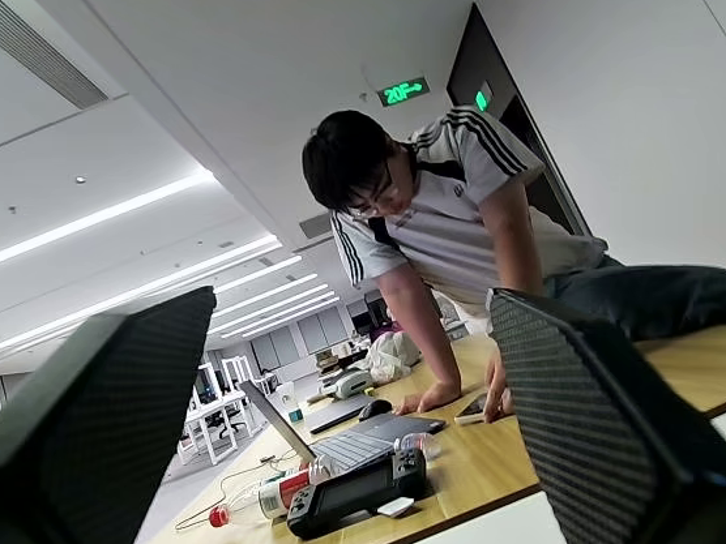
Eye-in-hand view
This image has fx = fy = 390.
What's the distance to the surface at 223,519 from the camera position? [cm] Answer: about 63.5 cm
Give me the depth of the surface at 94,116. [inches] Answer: about 87.6 in
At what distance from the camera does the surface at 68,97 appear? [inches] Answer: about 80.9 in
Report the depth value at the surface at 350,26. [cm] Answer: about 218.4 cm
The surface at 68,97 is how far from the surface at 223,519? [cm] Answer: about 232.7 cm
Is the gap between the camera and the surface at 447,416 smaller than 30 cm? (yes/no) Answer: no
